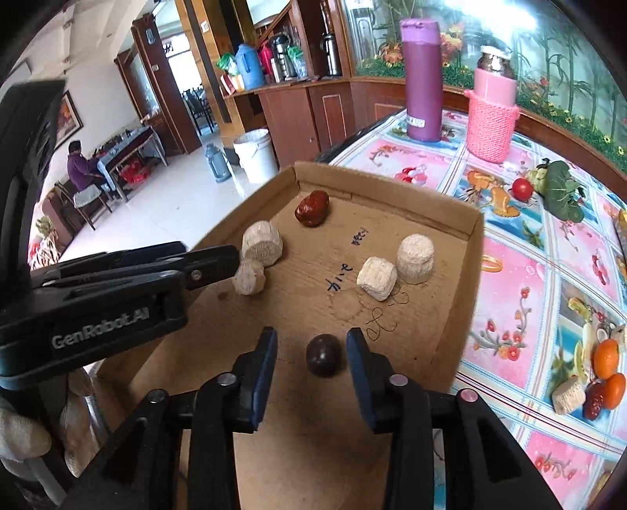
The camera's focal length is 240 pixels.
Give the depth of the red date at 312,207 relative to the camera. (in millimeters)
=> Approximately 215mm.
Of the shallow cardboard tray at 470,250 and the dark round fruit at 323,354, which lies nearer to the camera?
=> The dark round fruit.
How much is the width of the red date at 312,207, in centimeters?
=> Approximately 2.8cm.
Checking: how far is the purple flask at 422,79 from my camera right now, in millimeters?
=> Approximately 246mm.
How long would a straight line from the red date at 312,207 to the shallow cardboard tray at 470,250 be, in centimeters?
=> Approximately 14.5cm.
